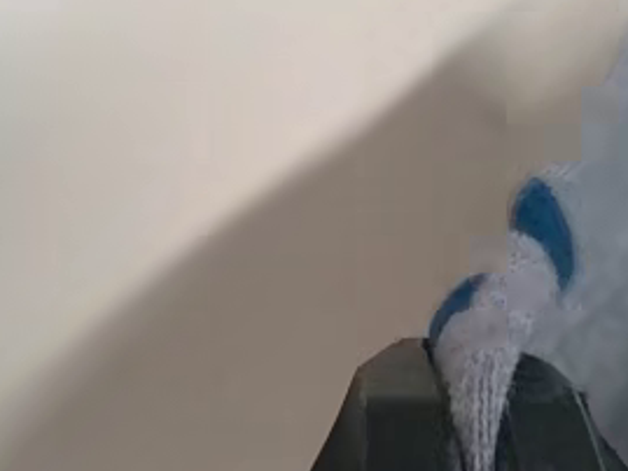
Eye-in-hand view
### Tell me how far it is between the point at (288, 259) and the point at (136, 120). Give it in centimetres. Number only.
3.9

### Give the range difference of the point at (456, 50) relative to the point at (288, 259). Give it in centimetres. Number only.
6.6

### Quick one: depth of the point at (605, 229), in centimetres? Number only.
12.3

